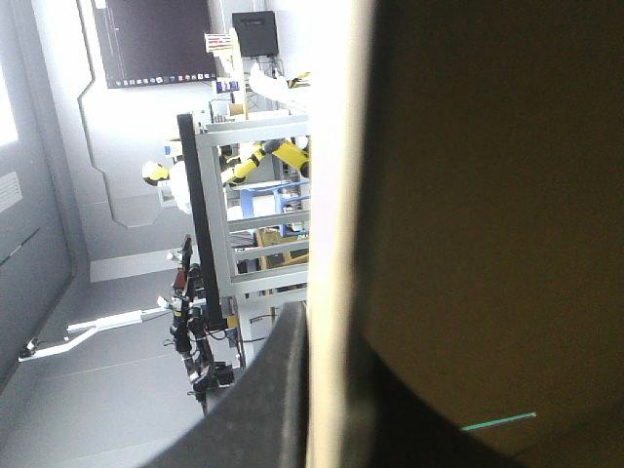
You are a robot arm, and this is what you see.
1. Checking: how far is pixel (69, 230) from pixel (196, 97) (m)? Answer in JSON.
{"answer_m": 1.94}
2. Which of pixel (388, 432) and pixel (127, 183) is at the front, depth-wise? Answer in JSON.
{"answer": "pixel (388, 432)"}
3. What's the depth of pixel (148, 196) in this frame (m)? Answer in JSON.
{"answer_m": 5.31}
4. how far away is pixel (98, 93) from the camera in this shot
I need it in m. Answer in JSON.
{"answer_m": 4.88}
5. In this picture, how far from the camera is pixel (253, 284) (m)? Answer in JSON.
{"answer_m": 1.91}
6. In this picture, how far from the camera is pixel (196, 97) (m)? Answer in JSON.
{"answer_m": 5.10}
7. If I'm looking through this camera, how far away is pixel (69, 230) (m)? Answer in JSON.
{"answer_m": 5.13}
